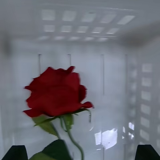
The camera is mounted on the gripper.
point (40, 151) depth value: 9.1 in.
more remote of the white slotted box at (86, 20) and point (150, 102): Point (150, 102).
point (97, 20) distance from lens: 6.7 in.
